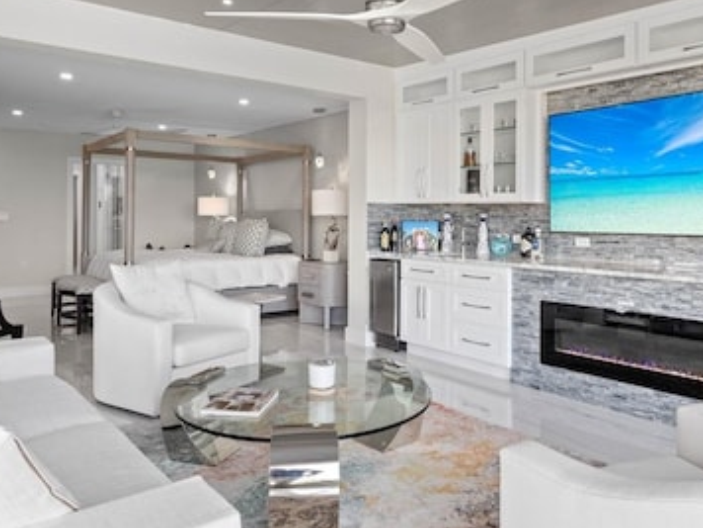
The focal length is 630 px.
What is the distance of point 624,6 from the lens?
3916 mm

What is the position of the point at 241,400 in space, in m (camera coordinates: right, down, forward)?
(-0.44, 0.55, 2.68)

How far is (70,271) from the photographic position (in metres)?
9.99

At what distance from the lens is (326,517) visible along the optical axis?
228cm

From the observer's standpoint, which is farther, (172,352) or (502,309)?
(502,309)

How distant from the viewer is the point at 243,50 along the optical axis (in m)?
4.85

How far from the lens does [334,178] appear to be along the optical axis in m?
7.95

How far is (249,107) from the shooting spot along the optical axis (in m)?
7.78

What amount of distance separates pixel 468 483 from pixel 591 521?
4.89 feet

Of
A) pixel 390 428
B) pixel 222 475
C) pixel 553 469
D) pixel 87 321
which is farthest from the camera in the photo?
pixel 87 321

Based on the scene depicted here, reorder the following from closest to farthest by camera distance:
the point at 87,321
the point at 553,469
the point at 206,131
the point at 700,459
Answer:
the point at 553,469
the point at 700,459
the point at 87,321
the point at 206,131

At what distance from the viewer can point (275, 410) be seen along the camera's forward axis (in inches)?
102

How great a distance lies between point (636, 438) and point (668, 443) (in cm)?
16

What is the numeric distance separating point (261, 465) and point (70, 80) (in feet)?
15.8

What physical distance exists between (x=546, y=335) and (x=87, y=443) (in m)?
3.18

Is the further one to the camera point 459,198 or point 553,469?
point 459,198

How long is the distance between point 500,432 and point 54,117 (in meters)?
7.38

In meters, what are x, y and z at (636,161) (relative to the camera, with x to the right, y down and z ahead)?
(1.99, -0.72, 4.26)

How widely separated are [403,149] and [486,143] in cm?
97

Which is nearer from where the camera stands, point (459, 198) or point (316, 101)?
point (459, 198)

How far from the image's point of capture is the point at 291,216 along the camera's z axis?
8751mm

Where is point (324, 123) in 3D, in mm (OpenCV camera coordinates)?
(-340, -1834, 8120)

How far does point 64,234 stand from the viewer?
9.90 meters
